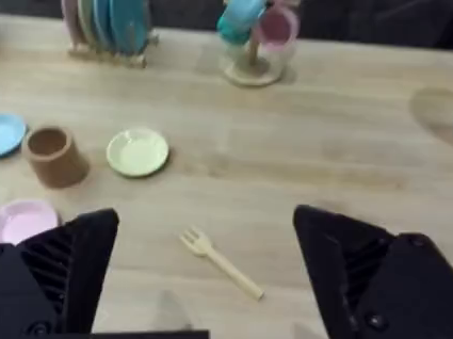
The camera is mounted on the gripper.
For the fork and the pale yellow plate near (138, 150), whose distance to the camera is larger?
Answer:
The pale yellow plate is farther.
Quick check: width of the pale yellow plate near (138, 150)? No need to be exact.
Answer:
The pale yellow plate near (138, 150): about 8 centimetres.
